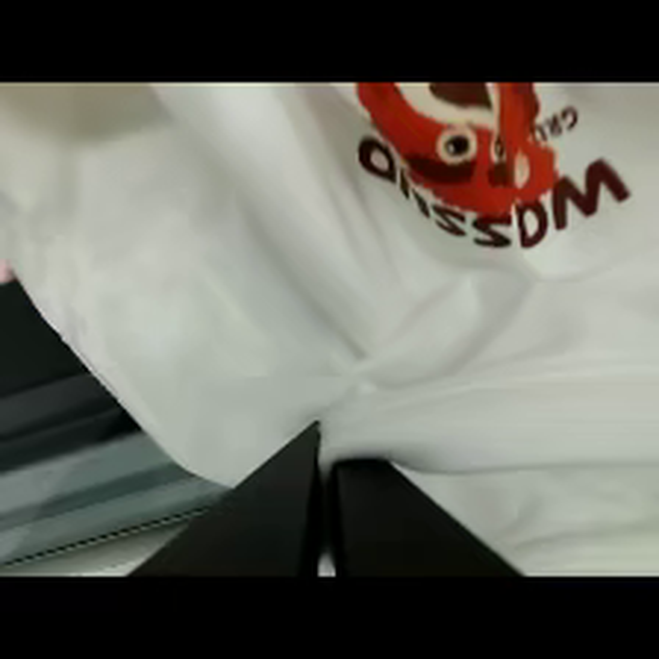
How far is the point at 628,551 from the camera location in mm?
204

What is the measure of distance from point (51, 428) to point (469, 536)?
15.2 cm

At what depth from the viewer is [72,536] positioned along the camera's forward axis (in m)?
0.25

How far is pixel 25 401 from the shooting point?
0.731ft

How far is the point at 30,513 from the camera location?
0.25 meters

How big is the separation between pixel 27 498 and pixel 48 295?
0.285ft

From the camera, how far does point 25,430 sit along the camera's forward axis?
0.23 meters

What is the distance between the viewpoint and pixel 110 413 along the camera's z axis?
223mm

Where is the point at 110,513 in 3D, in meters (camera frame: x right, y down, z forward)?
(-0.068, 0.060, 0.244)

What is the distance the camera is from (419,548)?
0.12 metres

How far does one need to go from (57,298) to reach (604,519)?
0.539 ft

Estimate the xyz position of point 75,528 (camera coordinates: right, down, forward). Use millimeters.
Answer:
(-82, 66, 248)

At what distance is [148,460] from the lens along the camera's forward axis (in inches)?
9.10

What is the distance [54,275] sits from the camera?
0.628ft

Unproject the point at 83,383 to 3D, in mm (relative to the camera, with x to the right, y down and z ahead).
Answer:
(-69, 13, 218)
